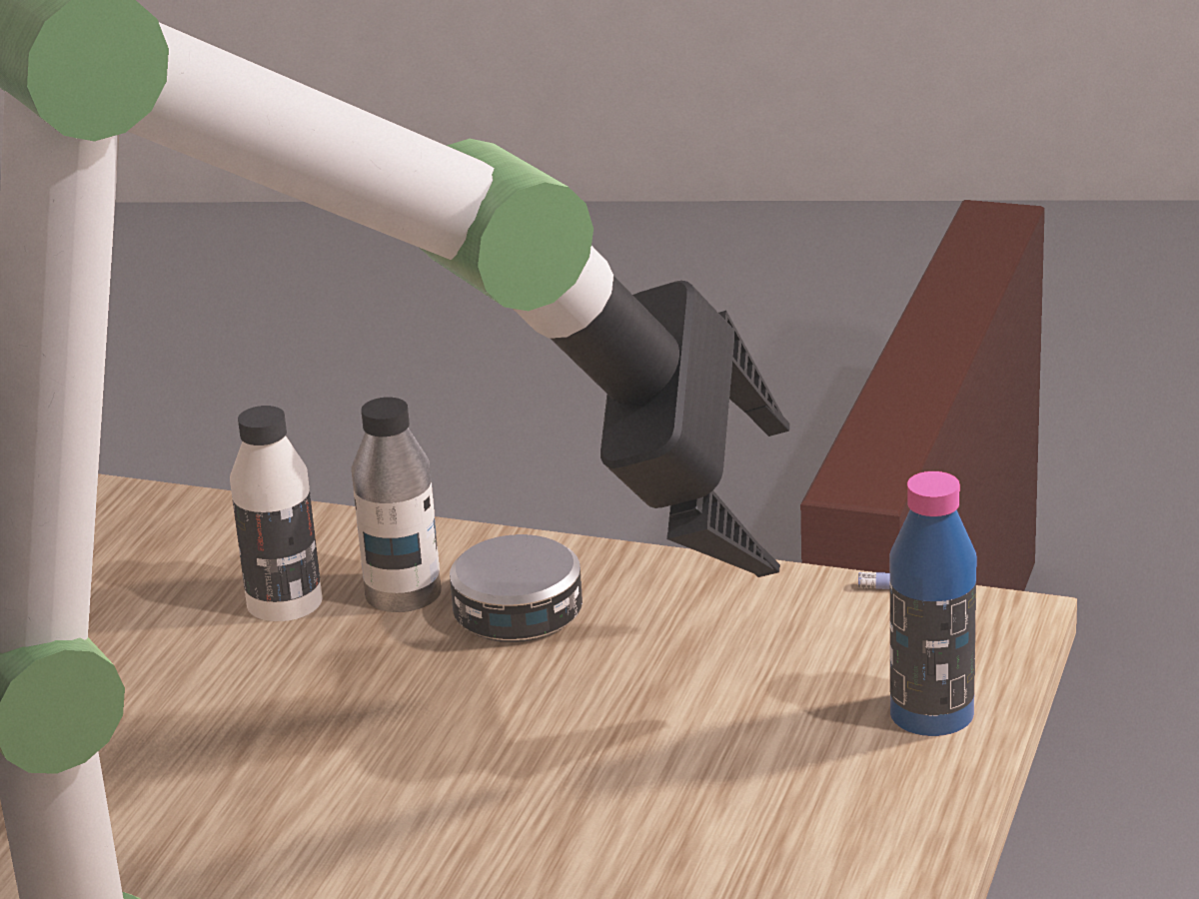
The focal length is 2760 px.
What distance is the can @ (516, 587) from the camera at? 1.77 m
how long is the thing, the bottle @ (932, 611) 0.17 m
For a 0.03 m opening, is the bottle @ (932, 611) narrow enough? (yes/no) no
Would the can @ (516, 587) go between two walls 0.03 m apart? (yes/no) no
